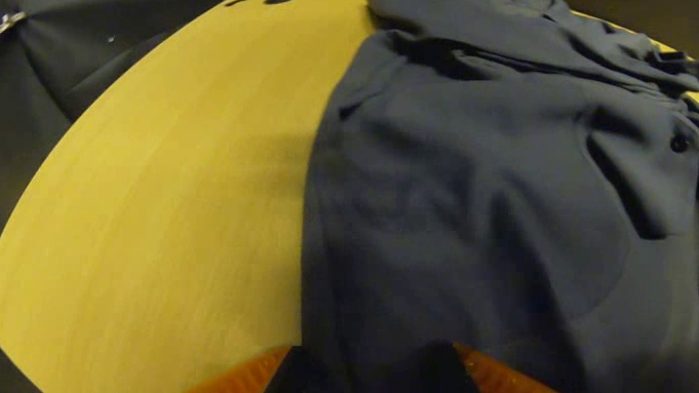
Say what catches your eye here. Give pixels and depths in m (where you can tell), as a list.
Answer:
- small round button (681, 143)
- yellow wooden table (151, 217): 0.191 m

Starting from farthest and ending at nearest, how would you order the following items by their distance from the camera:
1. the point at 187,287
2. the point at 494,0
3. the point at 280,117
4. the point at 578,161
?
the point at 494,0 → the point at 280,117 → the point at 578,161 → the point at 187,287

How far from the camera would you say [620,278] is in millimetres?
128

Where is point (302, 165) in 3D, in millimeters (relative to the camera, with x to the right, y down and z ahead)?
(-30, -22, 205)

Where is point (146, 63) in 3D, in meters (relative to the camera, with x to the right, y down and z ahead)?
(-0.293, -0.219, 0.368)

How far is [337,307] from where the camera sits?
14.6cm

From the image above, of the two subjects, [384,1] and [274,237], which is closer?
[274,237]

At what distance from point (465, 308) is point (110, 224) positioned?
0.778 ft

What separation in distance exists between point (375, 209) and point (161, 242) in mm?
133

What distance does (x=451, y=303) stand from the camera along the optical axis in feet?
0.46

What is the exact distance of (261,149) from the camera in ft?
0.72

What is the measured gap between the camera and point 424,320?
0.14 metres

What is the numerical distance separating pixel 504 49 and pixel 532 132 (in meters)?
0.09

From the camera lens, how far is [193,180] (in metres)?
0.21

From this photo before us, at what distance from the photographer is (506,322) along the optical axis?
13.1cm

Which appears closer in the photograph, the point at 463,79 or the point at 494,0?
the point at 463,79

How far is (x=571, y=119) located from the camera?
7.66 inches

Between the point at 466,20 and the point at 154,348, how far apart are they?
36.6 centimetres
